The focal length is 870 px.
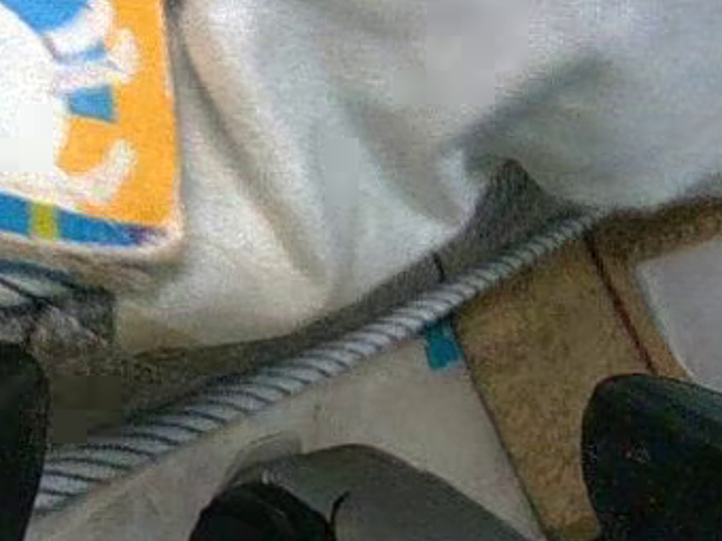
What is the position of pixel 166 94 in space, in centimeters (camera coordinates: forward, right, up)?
(11.8, -2.7, 2.4)

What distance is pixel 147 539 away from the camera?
58.8cm

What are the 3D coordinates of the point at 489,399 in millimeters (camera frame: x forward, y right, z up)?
(785, 113, -118)

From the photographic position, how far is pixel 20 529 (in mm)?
88

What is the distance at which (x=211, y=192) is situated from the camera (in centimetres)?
11.6

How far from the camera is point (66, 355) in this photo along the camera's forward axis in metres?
0.131

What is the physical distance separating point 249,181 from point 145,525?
20.88 inches

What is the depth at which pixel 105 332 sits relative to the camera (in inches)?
5.04

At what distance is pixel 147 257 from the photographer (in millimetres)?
113

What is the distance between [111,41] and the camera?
0.116 meters

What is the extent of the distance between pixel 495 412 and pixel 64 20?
712mm

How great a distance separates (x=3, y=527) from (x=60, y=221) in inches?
1.58

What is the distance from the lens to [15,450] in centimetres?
8.5

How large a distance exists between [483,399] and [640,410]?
2.315 ft

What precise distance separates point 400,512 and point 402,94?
19.3cm

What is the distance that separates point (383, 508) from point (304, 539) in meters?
0.028

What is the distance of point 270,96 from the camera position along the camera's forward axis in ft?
0.356

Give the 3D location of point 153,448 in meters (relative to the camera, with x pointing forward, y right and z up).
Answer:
(0.191, -0.047, -0.041)
